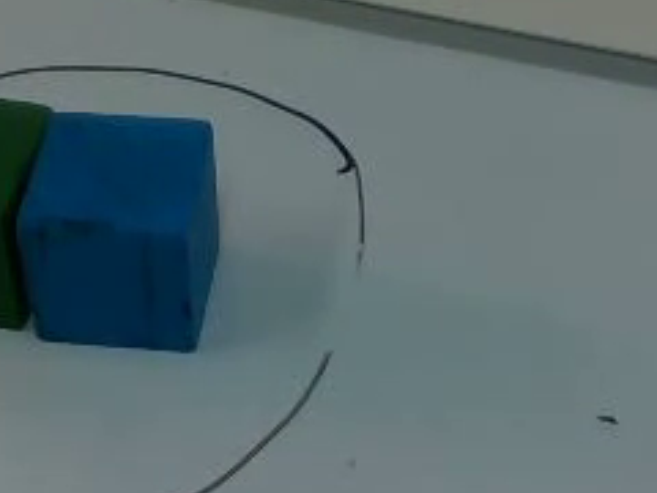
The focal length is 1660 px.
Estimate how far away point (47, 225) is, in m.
0.46
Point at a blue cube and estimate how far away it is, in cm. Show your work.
Location: (121, 220)
Edge pixels: (110, 343), (125, 116)
Size in the image = √((125 − 110)² + (343 − 116)²) = 227 px
Real size ≈ 6.7 cm
Depth = focal length × real size / size in the image = 1660 × 6.7 / 227 = 49.0 cm
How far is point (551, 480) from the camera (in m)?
0.47
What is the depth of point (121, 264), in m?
0.47
